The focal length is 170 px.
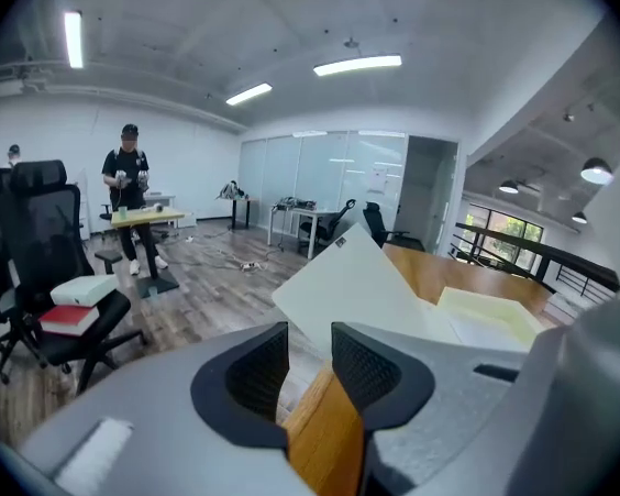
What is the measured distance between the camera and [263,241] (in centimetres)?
323.1

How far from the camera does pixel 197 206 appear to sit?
12.542ft

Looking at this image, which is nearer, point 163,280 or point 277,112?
point 163,280

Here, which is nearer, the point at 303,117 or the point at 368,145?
the point at 368,145

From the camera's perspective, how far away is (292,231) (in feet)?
12.88

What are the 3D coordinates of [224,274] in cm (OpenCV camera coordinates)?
(-101.0, 31.9, 184.3)

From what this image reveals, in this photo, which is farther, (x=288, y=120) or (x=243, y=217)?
(x=243, y=217)

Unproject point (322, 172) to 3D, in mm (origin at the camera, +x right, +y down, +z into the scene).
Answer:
(256, -1560, 3200)

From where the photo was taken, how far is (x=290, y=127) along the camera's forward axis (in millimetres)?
3307

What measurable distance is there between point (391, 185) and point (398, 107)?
4.863 feet

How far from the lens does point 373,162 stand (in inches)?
105.52

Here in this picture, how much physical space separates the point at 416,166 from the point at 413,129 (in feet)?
9.56

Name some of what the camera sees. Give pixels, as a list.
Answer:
- person (131, 201)

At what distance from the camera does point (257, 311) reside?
1.35 metres

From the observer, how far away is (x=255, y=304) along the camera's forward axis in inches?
56.74

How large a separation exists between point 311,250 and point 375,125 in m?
2.55

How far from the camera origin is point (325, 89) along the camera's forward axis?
8.783ft

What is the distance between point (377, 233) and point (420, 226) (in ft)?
12.40
